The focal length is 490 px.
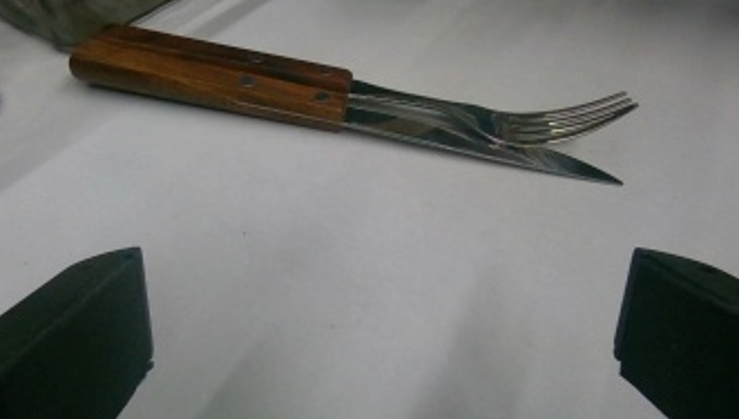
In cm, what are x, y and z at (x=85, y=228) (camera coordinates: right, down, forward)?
(-8.4, 0.6, 13.8)

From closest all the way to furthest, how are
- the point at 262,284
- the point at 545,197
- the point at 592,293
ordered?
the point at 262,284 < the point at 592,293 < the point at 545,197

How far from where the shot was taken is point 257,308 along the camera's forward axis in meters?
0.13

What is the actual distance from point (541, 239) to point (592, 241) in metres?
0.02

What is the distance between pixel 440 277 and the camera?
150 mm

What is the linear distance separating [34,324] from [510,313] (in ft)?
0.41

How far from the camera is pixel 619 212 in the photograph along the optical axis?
0.602ft

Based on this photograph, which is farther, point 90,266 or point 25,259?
point 25,259

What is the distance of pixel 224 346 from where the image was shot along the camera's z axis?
123 mm

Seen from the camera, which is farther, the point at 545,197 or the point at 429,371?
the point at 545,197

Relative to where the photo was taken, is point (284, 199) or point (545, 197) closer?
point (284, 199)

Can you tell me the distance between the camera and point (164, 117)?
0.566 ft

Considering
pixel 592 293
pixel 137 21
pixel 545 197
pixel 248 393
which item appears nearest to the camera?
pixel 248 393

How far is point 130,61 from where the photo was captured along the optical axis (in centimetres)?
16.9

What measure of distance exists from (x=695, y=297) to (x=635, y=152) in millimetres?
152

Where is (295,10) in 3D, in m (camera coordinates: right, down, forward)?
(-0.035, -0.095, 0.233)

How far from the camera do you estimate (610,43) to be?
10.46 inches

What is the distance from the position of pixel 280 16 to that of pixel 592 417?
202mm

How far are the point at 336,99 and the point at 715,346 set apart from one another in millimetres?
138

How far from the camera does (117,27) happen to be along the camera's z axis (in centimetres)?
18.1

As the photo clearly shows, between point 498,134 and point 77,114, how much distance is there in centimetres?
15.5

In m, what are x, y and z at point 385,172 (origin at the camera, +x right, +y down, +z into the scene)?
(0.005, -0.013, 0.174)

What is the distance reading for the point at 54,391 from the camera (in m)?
0.06
